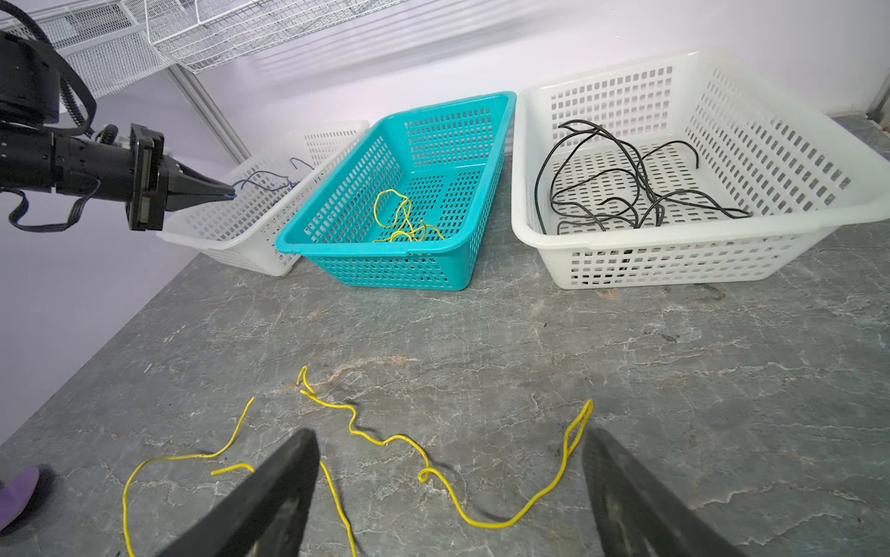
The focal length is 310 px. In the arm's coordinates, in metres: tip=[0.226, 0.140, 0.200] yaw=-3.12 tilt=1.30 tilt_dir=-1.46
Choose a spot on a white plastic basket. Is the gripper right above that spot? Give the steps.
White plastic basket: at (675, 235)
Going straight down, the gripper lands at: (524, 546)
Error right in the picture ≈ 0.149 m
Error up in the picture ≈ 0.146 m
Picture right, in the arm's axes = (cos(yaw), sin(yaw)) = (cos(-3.12), sin(-3.12)) = (-1.000, -0.022)
Picture up, in the arm's axes = (-sin(yaw), cos(yaw)) = (0.022, -1.000)
Move = error right · picture right + error up · picture up = 0.149 · (-1.000, -0.022) + 0.146 · (0.022, -1.000) = (-0.146, -0.149) m
New position = tip + move = (0.226, 0.140) + (-0.146, -0.149) = (0.080, -0.009) m
Length of the move = √((-0.146)² + (-0.149)²) = 0.209 m
Lined up (within 0.02 m)? 0.209 ≥ 0.02, so no
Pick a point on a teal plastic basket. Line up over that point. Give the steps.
Teal plastic basket: at (367, 251)
Going straight down, the gripper lands at: (524, 546)
Error right in the picture ≈ -0.108 m
Error up in the picture ≈ 0.210 m
Picture right, in the arm's axes = (cos(yaw), sin(yaw)) = (cos(-3.12), sin(-3.12)) = (-1.000, -0.022)
Picture up, in the arm's axes = (-sin(yaw), cos(yaw)) = (0.022, -1.000)
Move = error right · picture right + error up · picture up = -0.108 · (-1.000, -0.022) + 0.210 · (0.022, -1.000) = (0.113, -0.208) m
New position = tip + move = (0.226, 0.140) + (0.113, -0.208) = (0.339, -0.068) m
Length of the move = √(0.113² + (-0.208)²) = 0.237 m
Lined up to begin with (within 0.02 m)? 0.237 ≥ 0.02, so no
